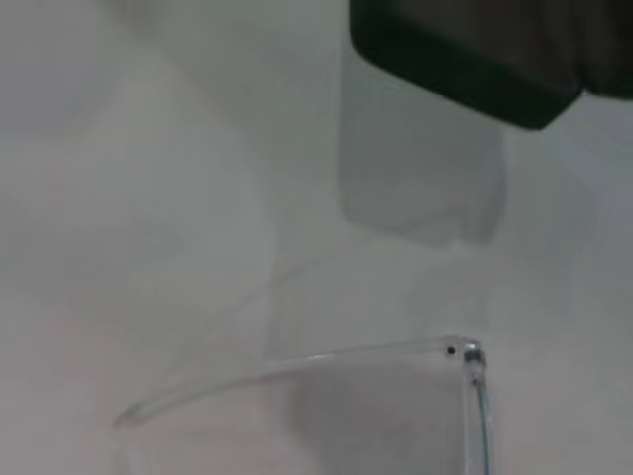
The estimated depth of the surface at x=313, y=103 from the camera is 12.9 inches.
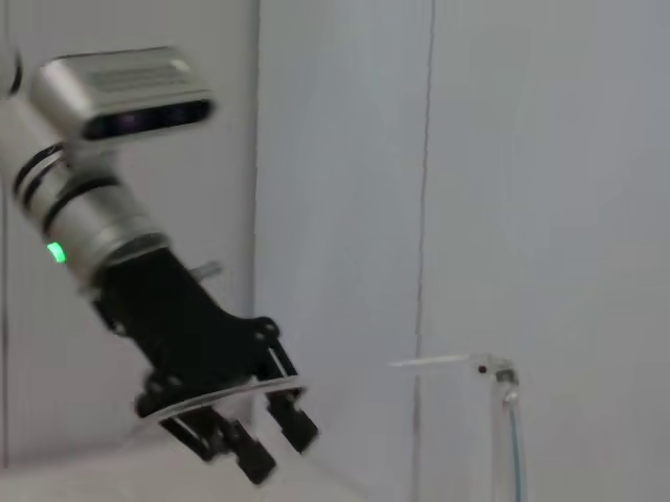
The estimated depth of the surface at x=57, y=324 from the camera is 36.1 inches.
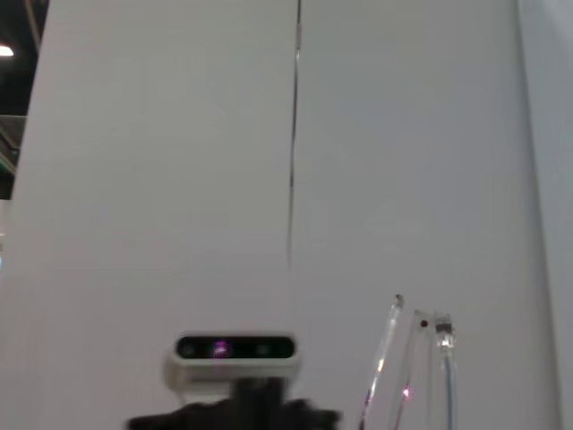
The estimated depth of the surface at x=517, y=203 from the camera is 30.8 inches.
